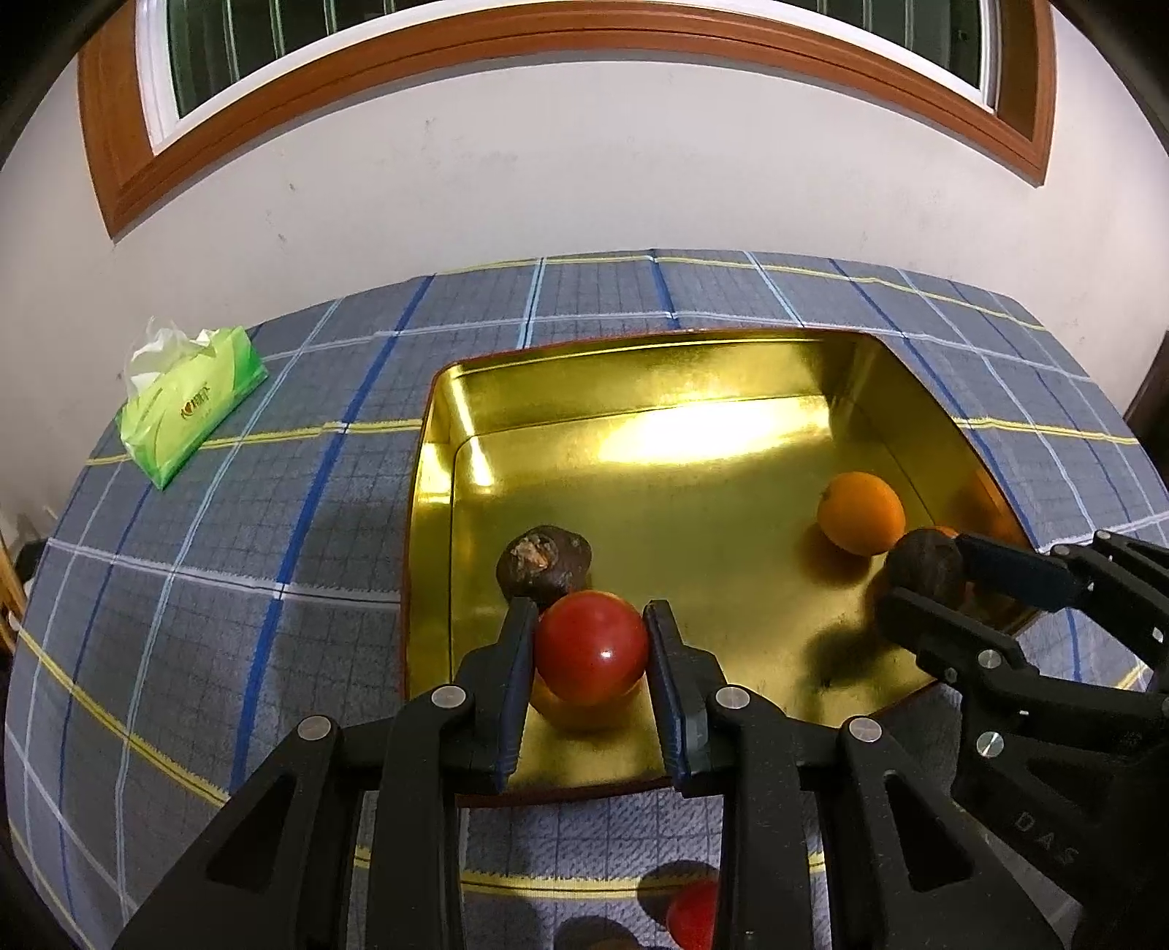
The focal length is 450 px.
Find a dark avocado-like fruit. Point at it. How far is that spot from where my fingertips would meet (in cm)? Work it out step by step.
Where the fingertips would meet: at (586, 611), depth ≈ 13.1 cm
Dark avocado-like fruit: at (546, 562), depth ≈ 15.9 cm
Forward = object depth - fingertip depth = 15.9 - 13.1 = 2.8 cm
Right of the fingertips ≈ -1.4 cm
Down from the fingertips ≈ -1.1 cm
Straight-line distance = √(forward² + right² + down²) = √(2.8² + (-1.4)² + (-1.1)²) = 3.3 cm
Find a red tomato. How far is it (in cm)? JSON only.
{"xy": [590, 638], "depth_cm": 9.9}
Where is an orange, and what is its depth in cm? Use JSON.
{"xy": [862, 516], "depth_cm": 15.6}
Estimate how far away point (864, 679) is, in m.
0.142
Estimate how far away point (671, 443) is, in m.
0.222
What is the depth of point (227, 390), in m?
0.261
